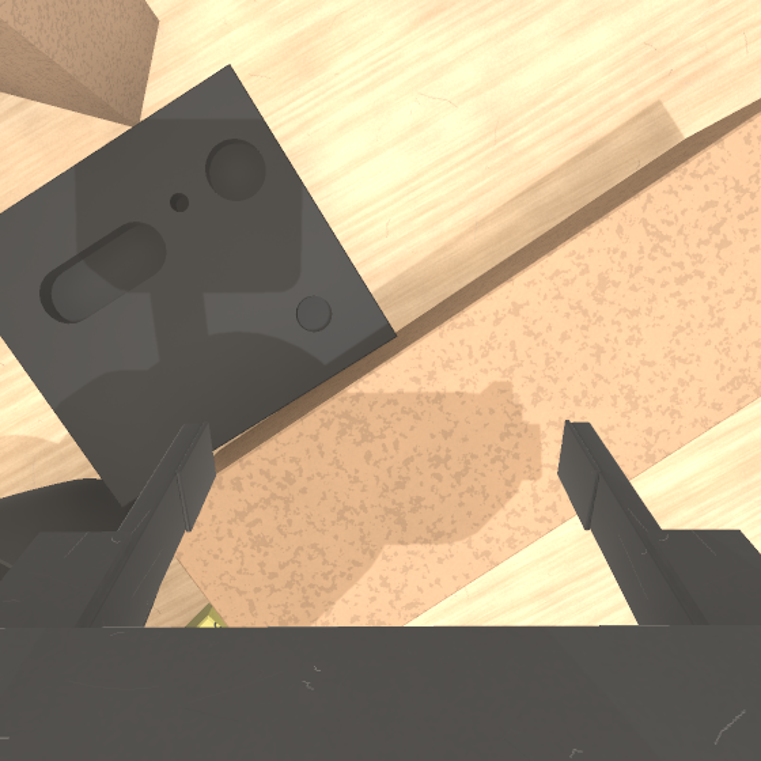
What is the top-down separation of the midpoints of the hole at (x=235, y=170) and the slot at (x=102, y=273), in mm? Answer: approx. 54 mm
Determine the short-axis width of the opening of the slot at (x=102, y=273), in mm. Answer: approx. 18 mm
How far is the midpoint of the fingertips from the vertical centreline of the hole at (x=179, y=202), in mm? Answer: approx. 91 mm
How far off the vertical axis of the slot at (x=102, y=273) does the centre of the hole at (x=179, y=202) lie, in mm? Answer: approx. 34 mm
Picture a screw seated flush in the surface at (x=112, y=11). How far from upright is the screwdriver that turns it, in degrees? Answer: approx. 90 degrees
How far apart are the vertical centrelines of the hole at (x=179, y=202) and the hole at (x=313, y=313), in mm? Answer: approx. 55 mm
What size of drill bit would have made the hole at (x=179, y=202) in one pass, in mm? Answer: approx. 6 mm
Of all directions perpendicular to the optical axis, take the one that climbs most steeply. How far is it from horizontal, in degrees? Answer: approx. 7 degrees
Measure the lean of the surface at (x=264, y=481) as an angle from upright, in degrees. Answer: approx. 90 degrees
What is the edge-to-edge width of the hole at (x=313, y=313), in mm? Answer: approx. 12 mm
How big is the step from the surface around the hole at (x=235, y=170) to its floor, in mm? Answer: approx. 5 mm
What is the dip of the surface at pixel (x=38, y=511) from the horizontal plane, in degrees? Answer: approx. 84 degrees
